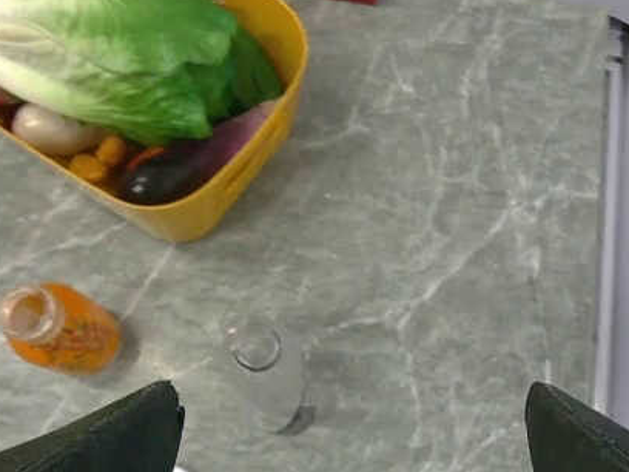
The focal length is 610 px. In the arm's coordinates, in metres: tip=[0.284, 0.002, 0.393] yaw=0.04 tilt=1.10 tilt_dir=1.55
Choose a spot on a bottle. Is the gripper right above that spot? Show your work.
Bottle: pixel (57, 329)
Going straight down, the gripper lands at: (319, 441)
Gap right in the picture ≈ -0.186 m
Gap up in the picture ≈ 0.072 m
Picture right, in the arm's axes = (cos(yaw), sin(yaw)) = (cos(0.04), sin(0.04)) = (0.999, 0.040)
Picture up, in the arm's axes = (-sin(yaw), cos(yaw)) = (-0.040, 0.999)
Move = gap right × picture right + gap up × picture up = -0.186 × (0.999, 0.040) + 0.072 × (-0.040, 0.999) = (-0.189, 0.064) m
Target = tip + move = (0.284, 0.002) + (-0.189, 0.064) = (0.095, 0.066) m
Length of the move = √((-0.189)² + 0.064²) = 0.200 m
Lined up (within 0.02 m)? 0.200 ≥ 0.02, so no
